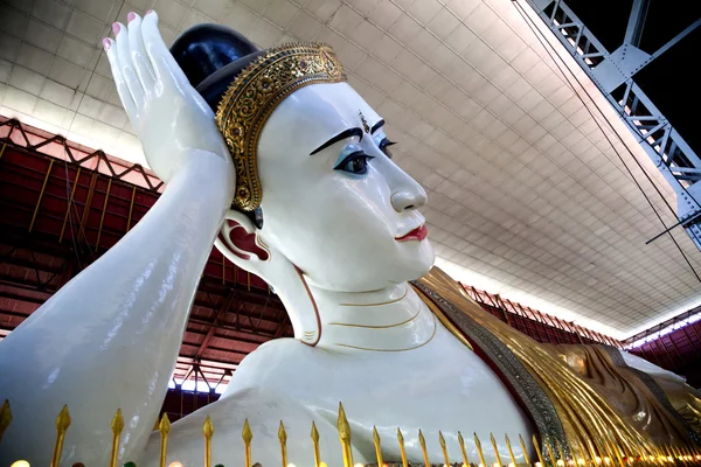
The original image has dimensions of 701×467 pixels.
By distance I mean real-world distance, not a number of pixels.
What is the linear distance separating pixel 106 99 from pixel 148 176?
1844 mm

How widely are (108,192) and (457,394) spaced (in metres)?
7.31

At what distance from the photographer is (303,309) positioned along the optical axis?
154cm

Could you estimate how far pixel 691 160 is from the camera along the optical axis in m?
4.41

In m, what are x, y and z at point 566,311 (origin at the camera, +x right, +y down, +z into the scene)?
(6.83, 2.46, 14.59)

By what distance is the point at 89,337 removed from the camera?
2.42 feet

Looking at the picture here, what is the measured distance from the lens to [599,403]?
5.01ft

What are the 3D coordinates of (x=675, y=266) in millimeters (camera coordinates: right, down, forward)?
(9384, 960, 13281)

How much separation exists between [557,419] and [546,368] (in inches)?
10.3

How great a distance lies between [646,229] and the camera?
37.0ft

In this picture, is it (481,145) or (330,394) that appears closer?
(330,394)

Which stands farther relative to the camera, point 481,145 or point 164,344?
point 481,145

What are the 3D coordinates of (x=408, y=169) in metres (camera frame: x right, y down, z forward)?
(1.08, -1.19, 8.59)

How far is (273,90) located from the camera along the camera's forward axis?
139 centimetres

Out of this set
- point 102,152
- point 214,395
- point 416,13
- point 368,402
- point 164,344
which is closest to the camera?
point 164,344

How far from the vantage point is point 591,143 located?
880 centimetres

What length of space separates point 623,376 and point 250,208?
164 centimetres

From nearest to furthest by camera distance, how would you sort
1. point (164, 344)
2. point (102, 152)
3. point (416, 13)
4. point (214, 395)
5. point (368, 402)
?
1. point (164, 344)
2. point (368, 402)
3. point (416, 13)
4. point (102, 152)
5. point (214, 395)

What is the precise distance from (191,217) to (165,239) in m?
0.10

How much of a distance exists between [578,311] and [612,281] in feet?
6.08

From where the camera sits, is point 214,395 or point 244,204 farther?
point 214,395

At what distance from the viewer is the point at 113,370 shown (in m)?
0.74

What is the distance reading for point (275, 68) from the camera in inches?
56.0
